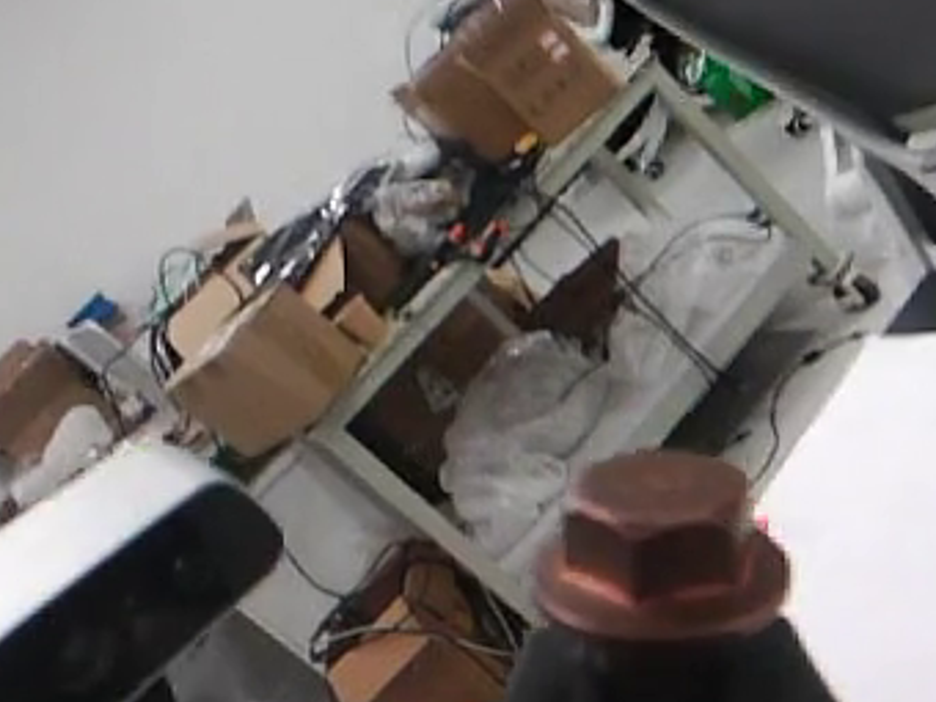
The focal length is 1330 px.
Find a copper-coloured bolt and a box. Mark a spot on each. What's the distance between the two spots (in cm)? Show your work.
Copper-coloured bolt: pixel (664, 554), depth ≈ 9.8 cm
Box: pixel (271, 370), depth ≈ 194.7 cm
Offset across the image ≈ 54.7 cm
Depth offset = 194.7 - 9.8 = 184.9 cm
Distance = √(offset across the image² + depth offset²) = √(54.7² + 184.9²) = 192.8 cm
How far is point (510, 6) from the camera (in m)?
2.178
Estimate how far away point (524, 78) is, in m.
2.185
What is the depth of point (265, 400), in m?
1.972
